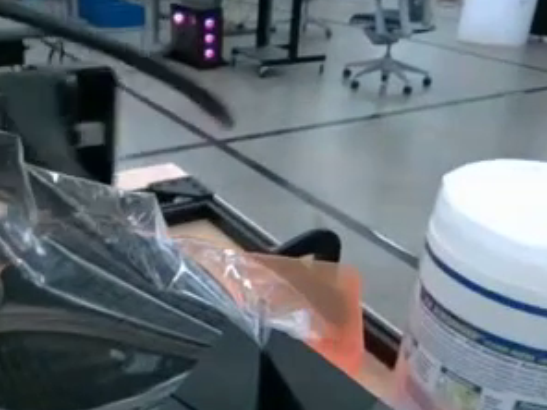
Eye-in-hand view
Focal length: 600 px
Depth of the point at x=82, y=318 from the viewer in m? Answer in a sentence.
It's 0.129m away.
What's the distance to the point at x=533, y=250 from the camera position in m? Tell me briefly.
Around 0.258m.
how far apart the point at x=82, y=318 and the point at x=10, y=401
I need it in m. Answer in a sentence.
That's roughly 0.025m.
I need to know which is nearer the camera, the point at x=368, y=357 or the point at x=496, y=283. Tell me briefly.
Looks like the point at x=496, y=283.
